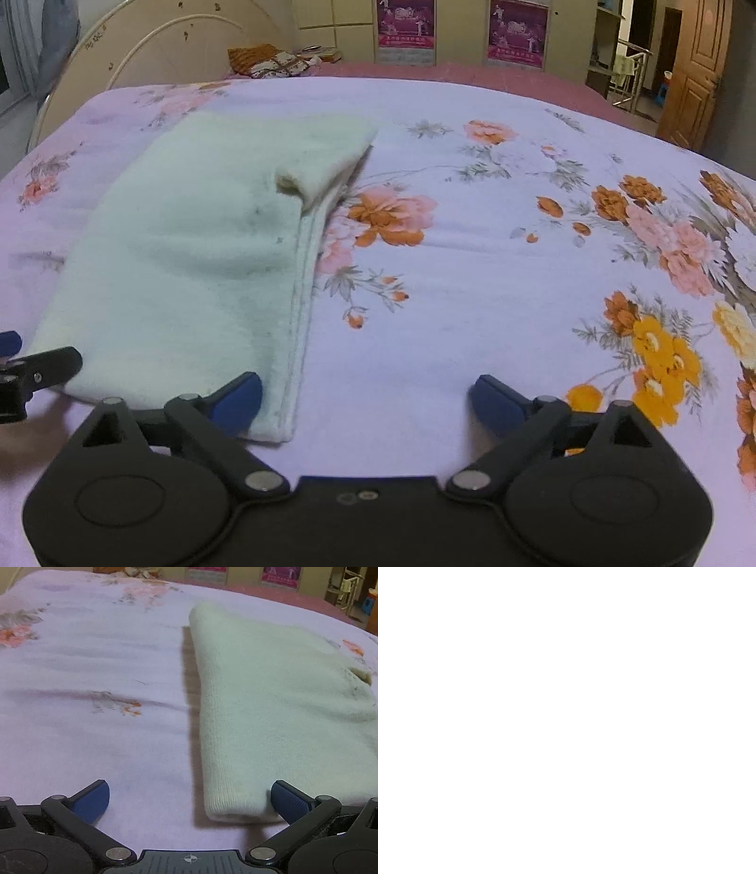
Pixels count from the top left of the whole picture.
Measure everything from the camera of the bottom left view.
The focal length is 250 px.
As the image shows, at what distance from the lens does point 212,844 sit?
175 millimetres

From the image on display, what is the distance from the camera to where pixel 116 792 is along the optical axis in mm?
199

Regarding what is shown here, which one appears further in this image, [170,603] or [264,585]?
[264,585]

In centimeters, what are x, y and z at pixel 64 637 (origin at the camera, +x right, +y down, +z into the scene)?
(-20.8, -14.0, 35.9)

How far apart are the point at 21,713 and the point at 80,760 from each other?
0.112 metres

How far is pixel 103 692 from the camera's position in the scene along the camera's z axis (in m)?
0.282

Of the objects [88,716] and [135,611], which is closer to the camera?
[88,716]

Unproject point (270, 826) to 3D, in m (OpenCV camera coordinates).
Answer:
(0.067, 0.087, 0.183)

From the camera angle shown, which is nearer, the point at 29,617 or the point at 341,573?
the point at 29,617

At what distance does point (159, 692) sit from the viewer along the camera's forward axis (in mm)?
292

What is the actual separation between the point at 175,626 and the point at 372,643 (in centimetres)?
48.1

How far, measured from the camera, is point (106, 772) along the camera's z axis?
0.212 metres

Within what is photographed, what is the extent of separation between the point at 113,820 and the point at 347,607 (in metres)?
5.245

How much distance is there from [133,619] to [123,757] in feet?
0.953

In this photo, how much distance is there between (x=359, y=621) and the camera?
3.575 meters

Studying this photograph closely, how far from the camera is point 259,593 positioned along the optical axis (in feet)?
5.453

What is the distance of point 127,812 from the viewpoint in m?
0.188
